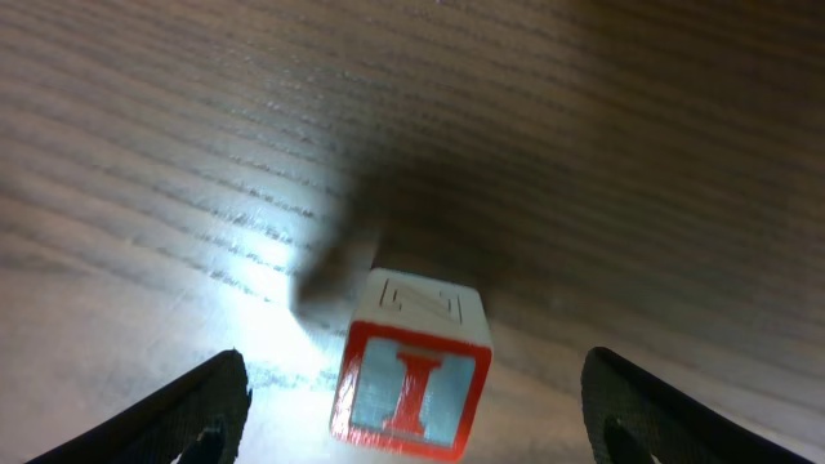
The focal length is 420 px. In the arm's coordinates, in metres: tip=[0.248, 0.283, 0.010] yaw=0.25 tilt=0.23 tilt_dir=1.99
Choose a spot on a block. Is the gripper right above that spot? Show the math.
Block: at (419, 343)
Where the gripper would land: (407, 383)
Error right in the picture ≈ 0.002 m
Error up in the picture ≈ 0.014 m
Picture right, in the arm's axes = (cos(yaw), sin(yaw)) = (cos(0.25), sin(0.25)) = (0.969, 0.247)
Picture up, in the arm's axes = (-sin(yaw), cos(yaw)) = (-0.247, 0.969)
Move = error right × picture right + error up × picture up = 0.002 × (0.969, 0.247) + 0.014 × (-0.247, 0.969) = (-0.002, 0.014) m
Target = tip + move = (0.248, 0.283) + (-0.002, 0.014) = (0.246, 0.297) m
Length of the move = √((-0.002)² + 0.014²) = 0.014 m
Lined up (within 0.02 m)? 0.014 < 0.02, so yes
